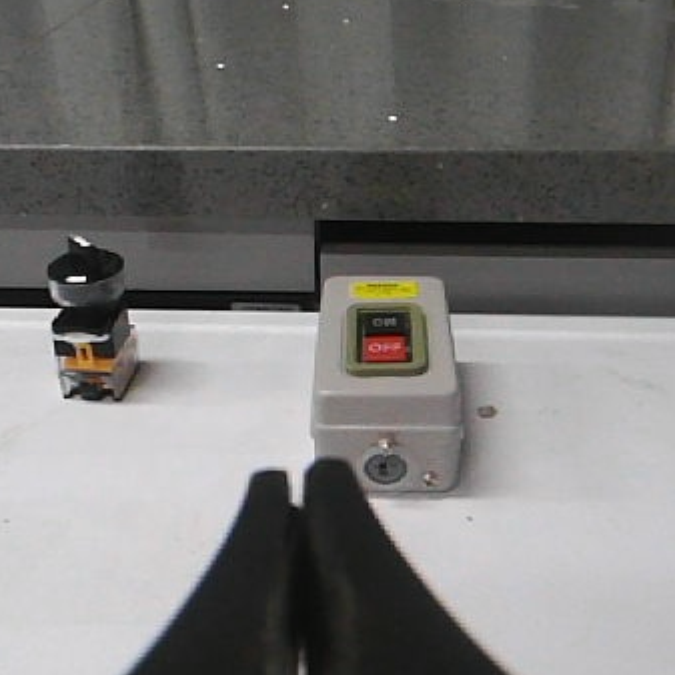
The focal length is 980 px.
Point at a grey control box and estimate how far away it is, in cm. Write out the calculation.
Pixel: (385, 385)
Edges: (315, 384), (457, 384)
Apparent span = 457 - 315 = 142 px
Real span ~ 5.5 cm
Depth = focal length * real span / apparent span = 980 * 5.5 / 142 = 38.0 cm
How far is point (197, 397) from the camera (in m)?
0.47
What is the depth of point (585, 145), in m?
0.48
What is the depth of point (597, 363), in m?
0.48
